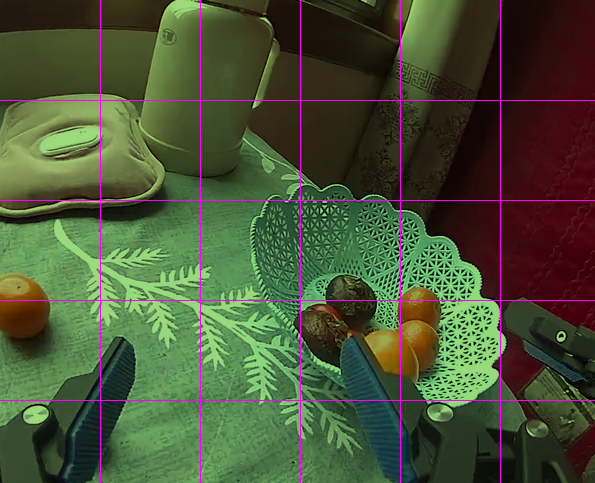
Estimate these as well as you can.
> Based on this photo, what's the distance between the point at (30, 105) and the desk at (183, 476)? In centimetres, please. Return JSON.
{"answer_cm": 41.6}
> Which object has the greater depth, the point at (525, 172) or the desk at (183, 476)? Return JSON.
{"answer": "point at (525, 172)"}
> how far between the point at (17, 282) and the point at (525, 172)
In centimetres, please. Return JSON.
{"answer_cm": 107.9}
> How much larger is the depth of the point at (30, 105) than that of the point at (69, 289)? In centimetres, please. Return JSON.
{"answer_cm": 11.3}
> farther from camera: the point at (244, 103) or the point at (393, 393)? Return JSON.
{"answer": "point at (244, 103)"}
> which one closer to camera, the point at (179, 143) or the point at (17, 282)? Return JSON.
{"answer": "point at (17, 282)"}
